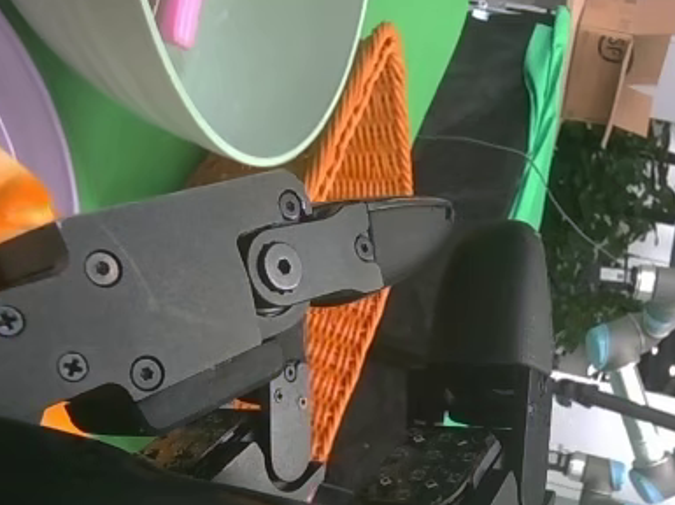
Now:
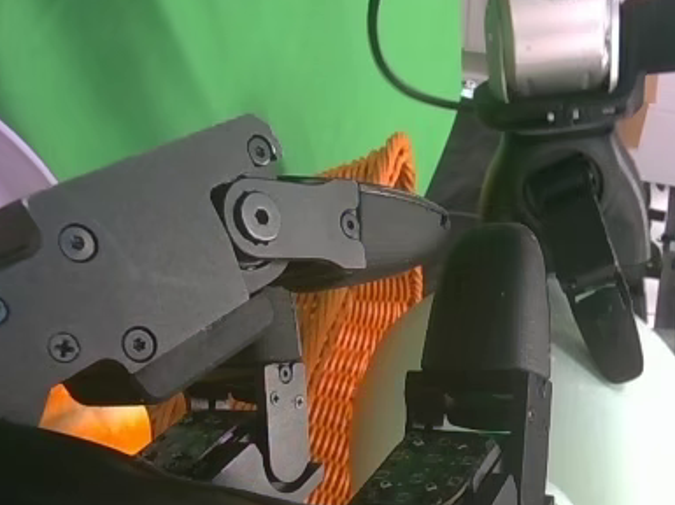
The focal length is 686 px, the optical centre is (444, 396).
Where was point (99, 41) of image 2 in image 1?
out of view
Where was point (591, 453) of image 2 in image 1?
moved
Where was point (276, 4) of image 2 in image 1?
out of view
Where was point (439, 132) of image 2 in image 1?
[442, 47]
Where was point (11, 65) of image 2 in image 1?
out of view
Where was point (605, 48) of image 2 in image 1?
out of view
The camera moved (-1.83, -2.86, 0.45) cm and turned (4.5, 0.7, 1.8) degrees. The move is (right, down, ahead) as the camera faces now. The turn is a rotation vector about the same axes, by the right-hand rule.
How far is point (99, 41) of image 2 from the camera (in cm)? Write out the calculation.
Same point in image 1: out of view, so can't triangulate
Depth ~ 27.1 cm
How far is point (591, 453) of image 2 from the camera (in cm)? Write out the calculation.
Same point in image 1: it moved, so can't triangulate
Depth ~ 31.0 cm
